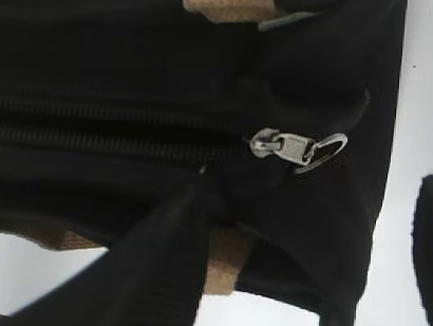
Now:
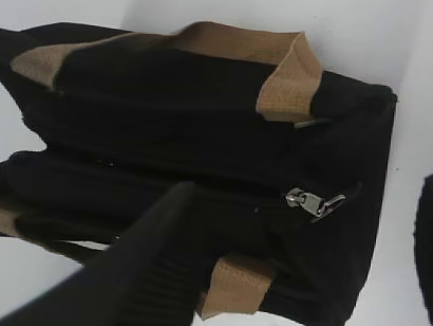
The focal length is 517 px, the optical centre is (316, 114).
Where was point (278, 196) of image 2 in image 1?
[237, 143]
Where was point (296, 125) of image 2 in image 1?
[261, 26]
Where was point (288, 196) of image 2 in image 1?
[254, 143]
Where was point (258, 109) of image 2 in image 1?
[187, 5]
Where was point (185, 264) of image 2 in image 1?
on the gripper
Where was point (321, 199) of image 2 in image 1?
[308, 140]
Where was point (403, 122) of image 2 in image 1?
[420, 4]
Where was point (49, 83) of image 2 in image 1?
out of view
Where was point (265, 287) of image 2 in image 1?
[232, 278]
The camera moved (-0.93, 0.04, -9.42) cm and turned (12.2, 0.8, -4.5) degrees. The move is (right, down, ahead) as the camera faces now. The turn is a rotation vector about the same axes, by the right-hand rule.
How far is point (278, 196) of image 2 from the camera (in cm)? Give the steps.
Same point in image 1: (237, 143)
Lens distortion: small
Corrected for the turn = (237, 143) rotated by (-12.2, -0.8, 4.5) degrees = (220, 250)
Shift in x = 220 − 278 = -58 px
Pixels from centre = 220 − 316 = -96 px
Depth = (focal length × move right − pixels from centre × move ahead) ÷ shift = (517 × (-0.93) − (-96) × (-9.42)) ÷ (-58) = (-480.81 − 904.32) ÷ (-58) = -1385.13 ÷ (-58) = 23.9 cm
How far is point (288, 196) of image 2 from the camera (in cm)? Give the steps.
Same point in image 1: (254, 143)
Lens distortion: small
Corrected for the turn = (254, 143) rotated by (-12.2, -0.8, 4.5) degrees = (238, 251)
Shift in y = 251 − 196 = 55 px
Pixels from centre = 251 − 114 = 137 px
Depth = (focal length × move down − pixels from centre × move ahead) ÷ shift = (517 × 0.04 − 137 × (-9.42)) ÷ 55 = (20.68 − (-1290.54)) ÷ 55 = 1311.22 ÷ 55 = 23.8 cm
